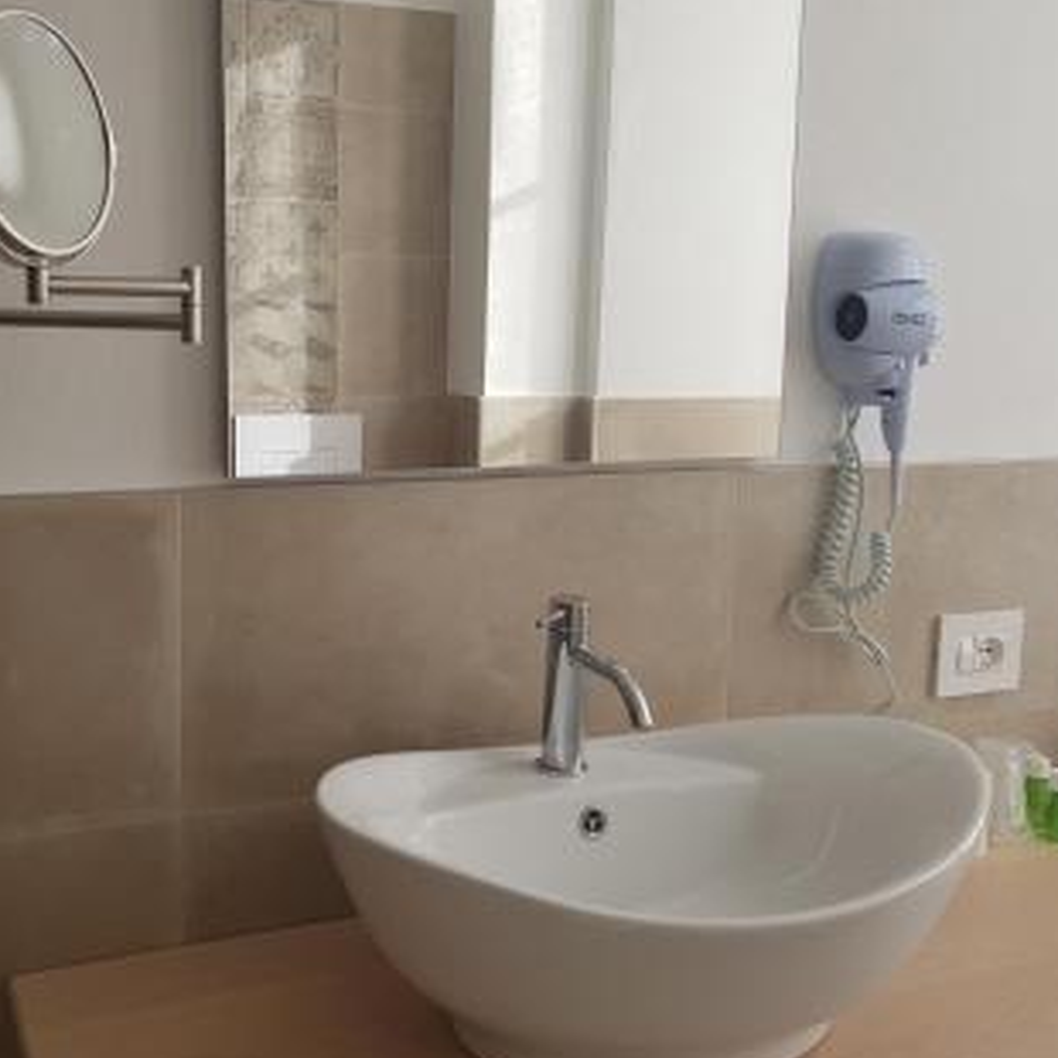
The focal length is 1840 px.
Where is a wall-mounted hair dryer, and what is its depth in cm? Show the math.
Pixel: (865, 373)
Endpoints: (882, 233), (889, 697)
Apparent size = √((889 - 882)² + (697 - 233)²) = 464 px
True size ≈ 48.9 cm
Distance from the camera = focal length × true size / apparent size = 1840 × 48.9 / 464 = 193.9 cm
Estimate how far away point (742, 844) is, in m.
1.77
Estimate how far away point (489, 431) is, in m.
1.81
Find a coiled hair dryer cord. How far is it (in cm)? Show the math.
Pixel: (837, 564)
Endpoints: (848, 414), (882, 708)
Apparent size = √((882 - 848)² + (708 - 414)²) = 296 px
True size ≈ 32.0 cm
Distance from the camera = focal length × true size / apparent size = 1840 × 32.0 / 296 = 198.9 cm
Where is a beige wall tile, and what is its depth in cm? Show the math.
Pixel: (431, 616)
Endpoints: (186, 663), (725, 554)
Apparent size = √((725 - 186)² + (663 - 554)²) = 550 px
True size ≈ 53.6 cm
Distance from the camera = focal length × true size / apparent size = 1840 × 53.6 / 550 = 179.3 cm
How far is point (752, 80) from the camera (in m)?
1.92
